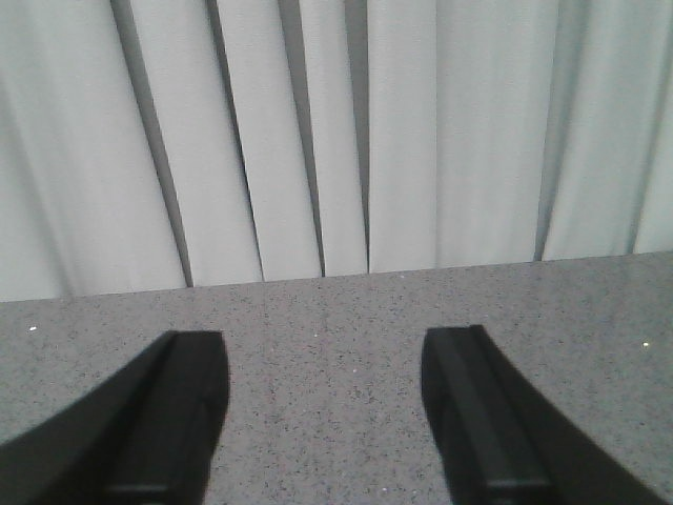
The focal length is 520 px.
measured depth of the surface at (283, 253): 26.7 inches
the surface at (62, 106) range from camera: 23.6 inches
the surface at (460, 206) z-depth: 26.9 inches
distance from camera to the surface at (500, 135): 24.8 inches
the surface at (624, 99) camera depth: 24.2 inches
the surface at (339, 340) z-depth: 22.9 inches
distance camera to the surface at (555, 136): 25.3 inches
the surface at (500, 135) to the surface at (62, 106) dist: 20.2 inches
